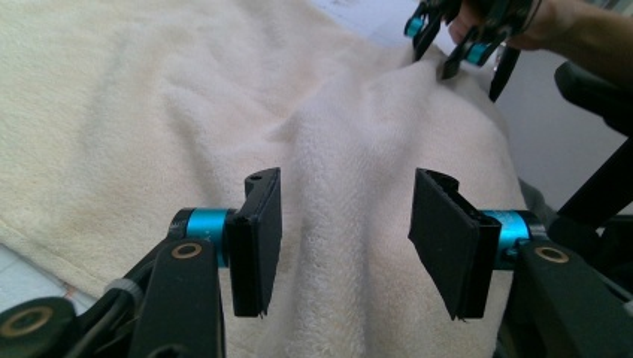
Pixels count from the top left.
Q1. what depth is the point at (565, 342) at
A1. Approx. 4.9 centimetres.

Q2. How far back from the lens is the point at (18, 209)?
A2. Approx. 14.6 centimetres.

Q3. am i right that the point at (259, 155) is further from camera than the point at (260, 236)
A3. Yes.

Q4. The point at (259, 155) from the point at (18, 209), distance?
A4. Approx. 11.8 centimetres.

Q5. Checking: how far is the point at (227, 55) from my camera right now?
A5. Approx. 26.9 centimetres.

